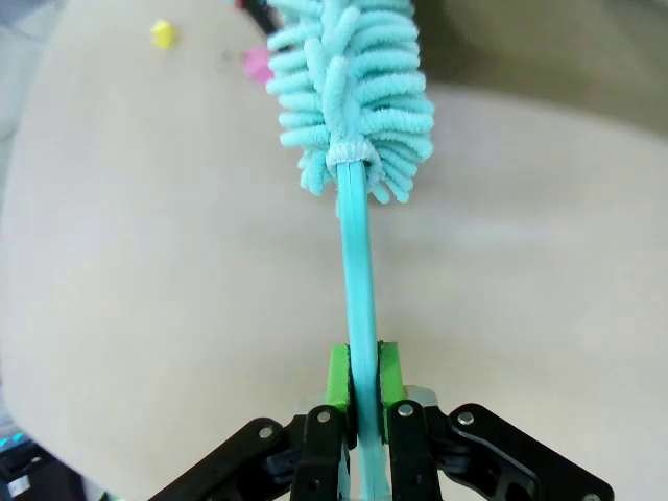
I want the one farther from the camera, the fluffy teal duster near [350, 94] or the surface at [16, 168].
1: the fluffy teal duster near [350, 94]
2: the surface at [16, 168]
2: the surface at [16, 168]
The surface at [296, 282] or the surface at [344, 183], which one's closer?
1: the surface at [344, 183]
2: the surface at [296, 282]
1: the surface at [344, 183]
Work out how far the surface at [239, 25] is from the fluffy teal duster near [350, 94].
1: 21.8 cm
2: 14.4 cm
1: 21.8 cm
hey which is further back, the surface at [88, 390] or the surface at [561, 56]
1: the surface at [561, 56]
2: the surface at [88, 390]
2: the surface at [88, 390]
Please tell me the depth of the surface at [133, 457] as seen from the camera.
1: 28.4 cm
2: 48.2 cm
1: 28.4 cm
Checking: how far is the surface at [239, 25] from my camera right now?
1: 58.4 cm
2: 282.2 cm
3: 128.4 cm
4: 26.6 cm
4: 26.6 cm
how far is it the surface at [561, 56] to the surface at [344, 183]
1: 14.3 cm
2: 21.9 cm
3: 33.6 cm
4: 9.4 cm
2: 21.9 cm
